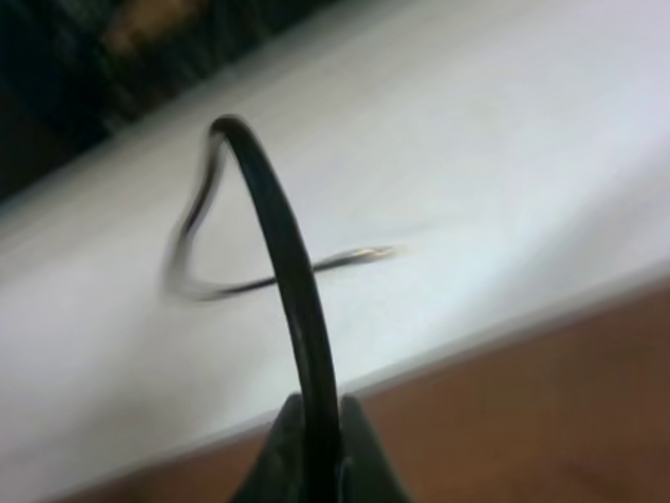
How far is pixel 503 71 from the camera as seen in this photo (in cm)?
33.7

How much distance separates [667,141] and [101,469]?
30.58 inches

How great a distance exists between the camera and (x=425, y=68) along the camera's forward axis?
328 mm

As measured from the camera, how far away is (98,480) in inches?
27.17

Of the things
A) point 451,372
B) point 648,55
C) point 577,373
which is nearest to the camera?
point 648,55

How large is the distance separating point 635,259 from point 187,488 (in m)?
0.611

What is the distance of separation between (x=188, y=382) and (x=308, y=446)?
51.8cm

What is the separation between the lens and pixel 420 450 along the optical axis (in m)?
0.529

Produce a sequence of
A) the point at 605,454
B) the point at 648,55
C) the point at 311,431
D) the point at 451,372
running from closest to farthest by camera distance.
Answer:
the point at 311,431 < the point at 648,55 < the point at 605,454 < the point at 451,372

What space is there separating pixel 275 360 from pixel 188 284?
152 millimetres

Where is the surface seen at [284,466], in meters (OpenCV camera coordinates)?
(-0.007, 0.029, 0.065)

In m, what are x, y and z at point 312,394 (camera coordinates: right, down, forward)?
(-0.004, 0.024, 0.082)

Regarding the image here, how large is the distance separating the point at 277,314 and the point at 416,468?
0.229 metres

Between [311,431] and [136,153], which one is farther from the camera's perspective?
[136,153]

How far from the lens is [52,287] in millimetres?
418

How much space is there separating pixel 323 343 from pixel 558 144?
368mm

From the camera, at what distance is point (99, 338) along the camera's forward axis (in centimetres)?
47.3

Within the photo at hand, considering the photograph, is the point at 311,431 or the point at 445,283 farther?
the point at 445,283

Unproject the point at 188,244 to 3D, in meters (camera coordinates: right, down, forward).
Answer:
(-0.124, -0.006, 0.406)

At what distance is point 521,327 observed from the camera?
56.6 centimetres

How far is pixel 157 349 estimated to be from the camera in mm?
498

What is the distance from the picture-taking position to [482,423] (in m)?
0.519

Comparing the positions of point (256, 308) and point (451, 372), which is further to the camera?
point (451, 372)
